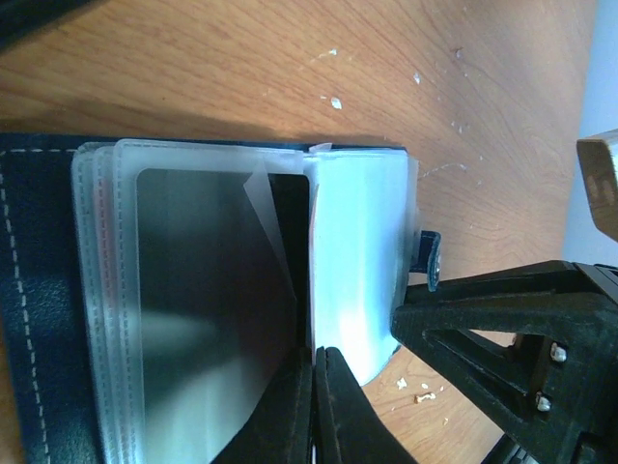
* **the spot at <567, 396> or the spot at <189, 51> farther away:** the spot at <567, 396>
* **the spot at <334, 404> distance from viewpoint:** 2.6 inches
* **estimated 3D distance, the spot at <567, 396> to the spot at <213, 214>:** 5.4 inches
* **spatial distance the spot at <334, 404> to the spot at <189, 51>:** 3.6 inches
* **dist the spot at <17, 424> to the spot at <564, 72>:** 22.9 inches
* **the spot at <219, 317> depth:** 4.2 inches
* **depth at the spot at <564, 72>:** 17.9 inches
